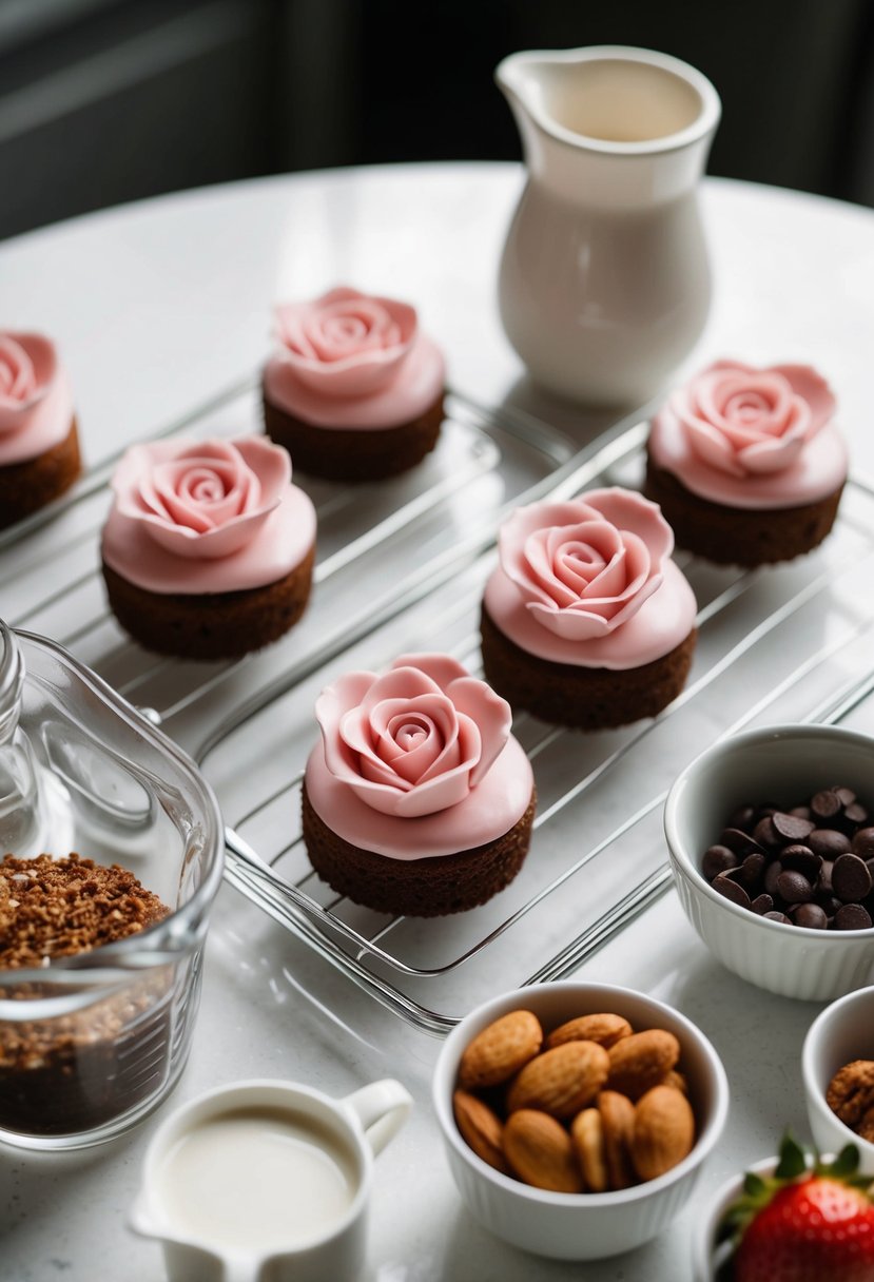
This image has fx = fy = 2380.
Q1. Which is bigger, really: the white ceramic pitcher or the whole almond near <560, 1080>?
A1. the white ceramic pitcher

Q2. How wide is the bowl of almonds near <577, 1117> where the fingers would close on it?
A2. approximately 6.3 cm

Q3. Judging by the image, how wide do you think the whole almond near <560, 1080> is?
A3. approximately 1.5 cm

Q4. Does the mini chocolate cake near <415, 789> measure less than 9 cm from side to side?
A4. yes

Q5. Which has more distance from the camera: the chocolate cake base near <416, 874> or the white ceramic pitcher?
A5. the white ceramic pitcher

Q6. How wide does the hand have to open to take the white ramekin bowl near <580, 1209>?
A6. approximately 6.1 cm

